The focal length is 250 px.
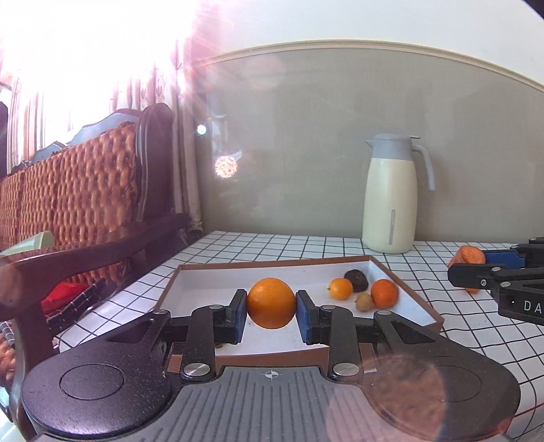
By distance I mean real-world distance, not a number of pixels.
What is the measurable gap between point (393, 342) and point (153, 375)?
73 millimetres

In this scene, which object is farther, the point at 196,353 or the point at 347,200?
the point at 347,200

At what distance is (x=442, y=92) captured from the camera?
0.513 meters

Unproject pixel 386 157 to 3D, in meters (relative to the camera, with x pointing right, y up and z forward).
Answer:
(0.254, 0.172, 0.503)

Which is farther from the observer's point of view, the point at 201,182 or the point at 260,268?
the point at 201,182

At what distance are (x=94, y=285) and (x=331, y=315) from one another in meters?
0.697

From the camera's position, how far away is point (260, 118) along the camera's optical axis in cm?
67.5

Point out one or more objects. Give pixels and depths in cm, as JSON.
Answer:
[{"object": "wicker chair", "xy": [85, 190], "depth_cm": 64.8}, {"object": "cream thermos jug", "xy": [391, 194], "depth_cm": 51.0}, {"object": "tangerine", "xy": [384, 293], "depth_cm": 32.6}, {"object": "shallow brown box", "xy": [362, 265], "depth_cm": 42.5}, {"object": "small brown fruit", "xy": [364, 301], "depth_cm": 33.1}, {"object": "checked table", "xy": [272, 245], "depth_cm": 63.0}]

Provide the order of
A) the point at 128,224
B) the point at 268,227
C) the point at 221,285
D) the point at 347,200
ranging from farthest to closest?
the point at 268,227, the point at 347,200, the point at 128,224, the point at 221,285

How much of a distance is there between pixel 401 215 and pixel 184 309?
1.551 feet

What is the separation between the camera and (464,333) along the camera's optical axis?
0.254 metres

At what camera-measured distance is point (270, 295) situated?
0.136 m

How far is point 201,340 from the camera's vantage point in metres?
0.077

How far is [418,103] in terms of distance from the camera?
54.7 centimetres

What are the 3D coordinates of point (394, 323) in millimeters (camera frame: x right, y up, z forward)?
(47, -34, 86)

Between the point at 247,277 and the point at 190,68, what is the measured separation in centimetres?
66.6

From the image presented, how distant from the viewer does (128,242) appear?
1.607 feet

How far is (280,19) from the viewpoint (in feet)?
1.887
